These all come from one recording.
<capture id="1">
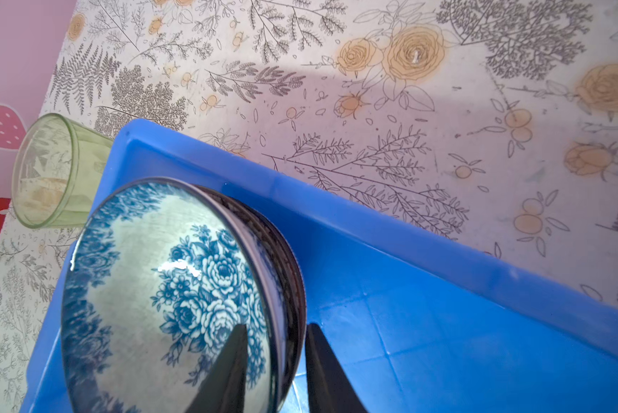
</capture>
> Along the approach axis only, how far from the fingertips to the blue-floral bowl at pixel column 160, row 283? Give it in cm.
About 4.2 cm.
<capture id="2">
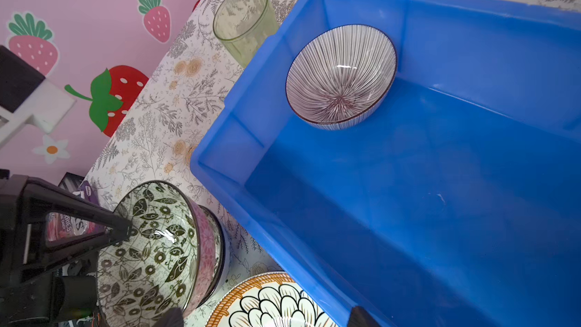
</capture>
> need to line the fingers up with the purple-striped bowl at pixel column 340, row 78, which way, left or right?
Right.
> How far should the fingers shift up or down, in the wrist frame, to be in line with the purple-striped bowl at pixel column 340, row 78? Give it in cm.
Up by 7.1 cm.
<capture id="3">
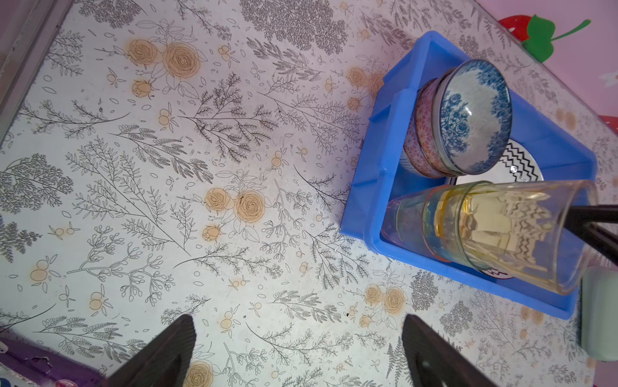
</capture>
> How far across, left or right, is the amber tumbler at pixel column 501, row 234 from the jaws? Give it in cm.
Right by 16.3 cm.
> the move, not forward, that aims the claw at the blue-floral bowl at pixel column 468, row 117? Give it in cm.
Right by 22.8 cm and up by 5.5 cm.
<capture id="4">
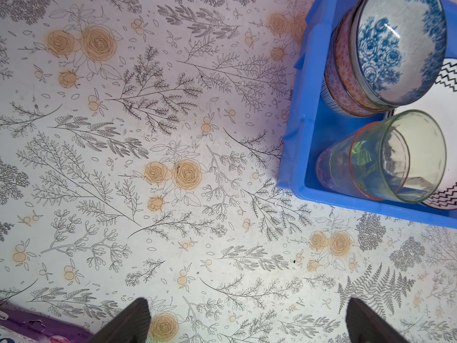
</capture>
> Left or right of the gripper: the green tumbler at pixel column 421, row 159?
Right.
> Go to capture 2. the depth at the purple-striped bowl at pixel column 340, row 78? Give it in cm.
About 28.9 cm.
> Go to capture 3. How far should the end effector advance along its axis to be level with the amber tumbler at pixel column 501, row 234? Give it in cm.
About 8.1 cm.
